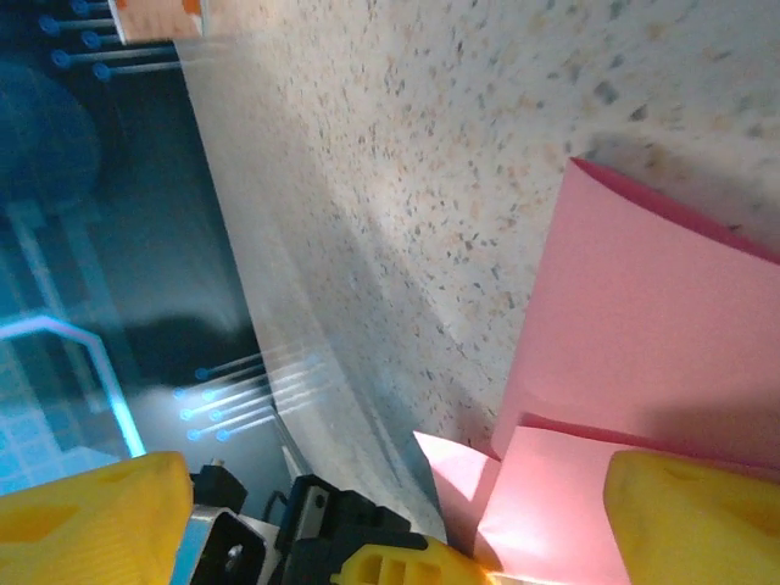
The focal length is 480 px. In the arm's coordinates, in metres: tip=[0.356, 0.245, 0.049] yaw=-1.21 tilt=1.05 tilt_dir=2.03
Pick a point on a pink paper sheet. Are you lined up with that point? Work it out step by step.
Pink paper sheet: pixel (648, 347)
Going straight down, the gripper lands at: (570, 391)
Error right in the picture ≈ 0.015 m
Error up in the picture ≈ 0.022 m
Picture right, in the arm's axes = (cos(yaw), sin(yaw)) = (cos(-1.21), sin(-1.21)) = (0.353, -0.936)
Picture up, in the arm's axes = (-sin(yaw), cos(yaw)) = (0.936, 0.353)
Move = error right × picture right + error up × picture up = 0.015 × (0.353, -0.936) + 0.022 × (0.936, 0.353) = (0.026, -0.006) m
Target = tip + move = (0.356, 0.245) + (0.026, -0.006) = (0.382, 0.239) m
Length of the move = √(0.026² + (-0.006)²) = 0.027 m
Lined up (within 0.02 m)? 0.027 ≥ 0.02, so no
